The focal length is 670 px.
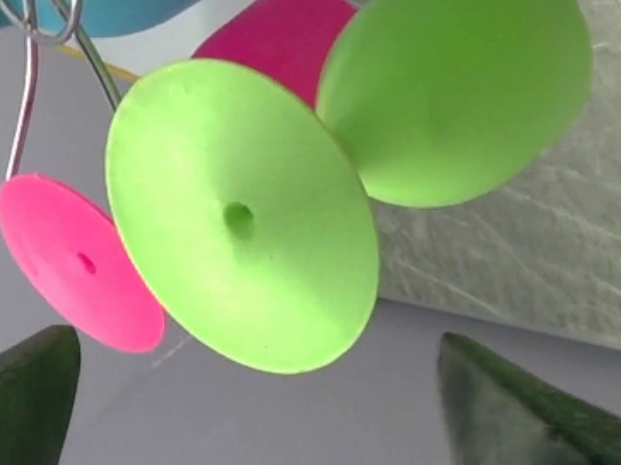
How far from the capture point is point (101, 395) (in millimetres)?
718

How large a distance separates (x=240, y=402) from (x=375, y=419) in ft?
0.49

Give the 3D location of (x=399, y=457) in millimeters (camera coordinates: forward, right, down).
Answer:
(537, 71, 181)

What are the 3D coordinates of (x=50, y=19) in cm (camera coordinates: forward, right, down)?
(19.7, -7.8, -6.4)

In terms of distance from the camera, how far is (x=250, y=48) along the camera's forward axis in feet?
0.92

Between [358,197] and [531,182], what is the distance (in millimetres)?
403

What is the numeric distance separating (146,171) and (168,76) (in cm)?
2.7

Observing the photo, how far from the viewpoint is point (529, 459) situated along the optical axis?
0.10 m

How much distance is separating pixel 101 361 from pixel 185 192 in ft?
2.03

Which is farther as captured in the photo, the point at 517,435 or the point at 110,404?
the point at 110,404

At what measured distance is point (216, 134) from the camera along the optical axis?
0.451 feet

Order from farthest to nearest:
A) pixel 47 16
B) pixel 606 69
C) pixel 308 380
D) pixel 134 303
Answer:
pixel 308 380 → pixel 606 69 → pixel 134 303 → pixel 47 16

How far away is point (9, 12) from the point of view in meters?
0.19

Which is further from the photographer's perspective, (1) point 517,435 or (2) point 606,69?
(2) point 606,69

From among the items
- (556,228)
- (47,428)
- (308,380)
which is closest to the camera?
(47,428)

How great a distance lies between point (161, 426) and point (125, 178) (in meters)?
0.56

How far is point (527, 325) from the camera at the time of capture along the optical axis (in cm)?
58.3

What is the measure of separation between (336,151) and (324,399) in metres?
0.53

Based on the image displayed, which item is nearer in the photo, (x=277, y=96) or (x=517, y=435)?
(x=517, y=435)

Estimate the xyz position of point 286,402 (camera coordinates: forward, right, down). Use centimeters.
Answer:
(63.8, -2.3, 16.3)

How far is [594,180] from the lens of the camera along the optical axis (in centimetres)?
47.0

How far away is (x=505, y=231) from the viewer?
54.2 centimetres

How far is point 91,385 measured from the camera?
0.71 m
